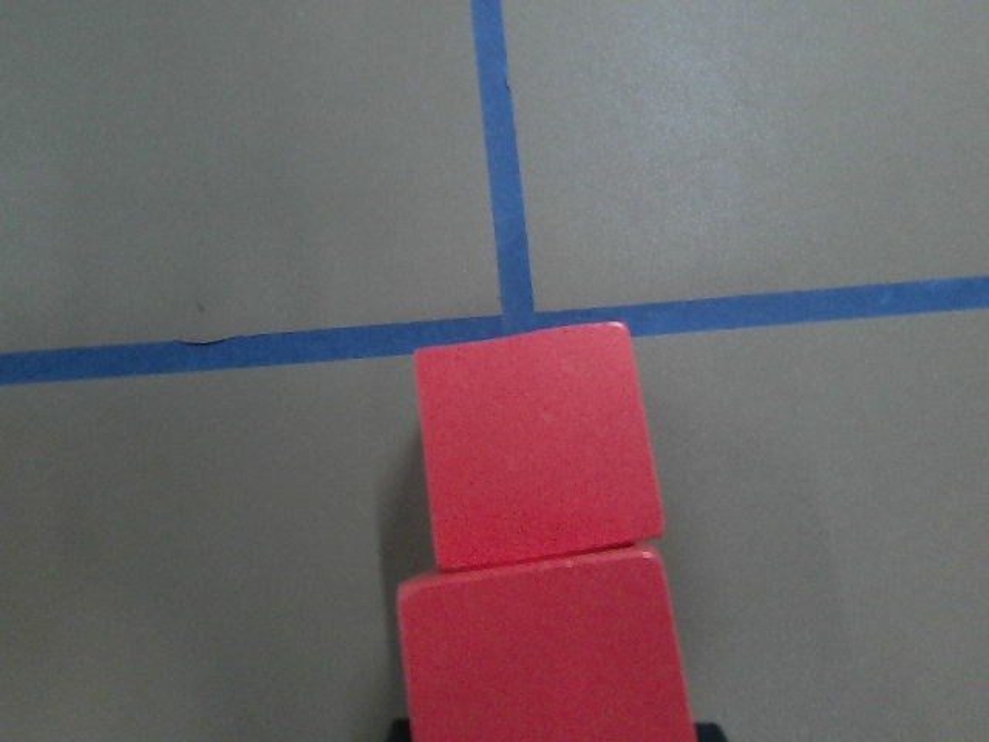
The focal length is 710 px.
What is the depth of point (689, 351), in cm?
21.3
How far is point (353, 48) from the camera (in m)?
0.237
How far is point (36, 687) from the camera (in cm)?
20.1
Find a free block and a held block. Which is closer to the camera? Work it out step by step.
Free block: at (535, 450), depth: about 15.9 cm
Held block: at (535, 650), depth: about 13.7 cm
Depths: 13.7 < 15.9
Closer to the camera: held block
